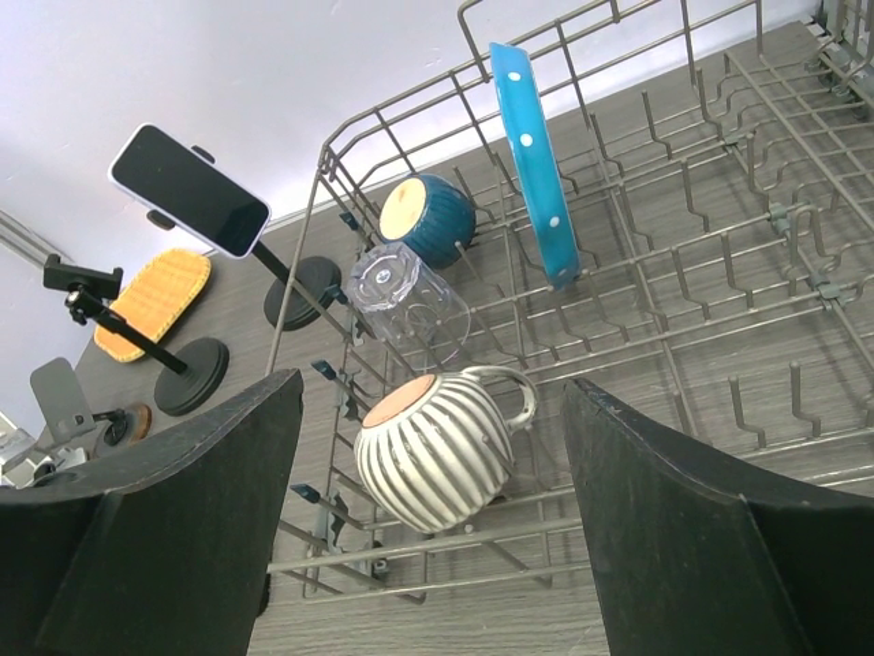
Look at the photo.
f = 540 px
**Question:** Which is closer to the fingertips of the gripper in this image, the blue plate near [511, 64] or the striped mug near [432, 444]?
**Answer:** striped mug

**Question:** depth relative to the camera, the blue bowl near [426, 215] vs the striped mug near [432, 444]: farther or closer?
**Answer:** farther

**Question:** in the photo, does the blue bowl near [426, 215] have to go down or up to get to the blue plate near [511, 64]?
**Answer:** up

